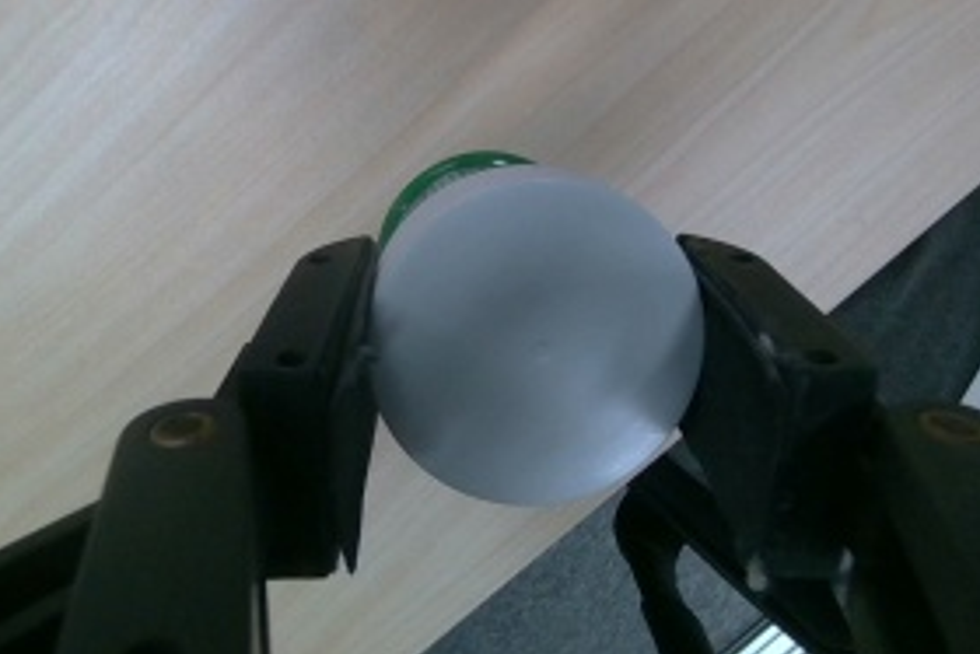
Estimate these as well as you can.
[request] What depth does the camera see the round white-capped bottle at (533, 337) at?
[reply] Close to 9.0cm.
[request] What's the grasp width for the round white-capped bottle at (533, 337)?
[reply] About 4.1cm, judging by the image.
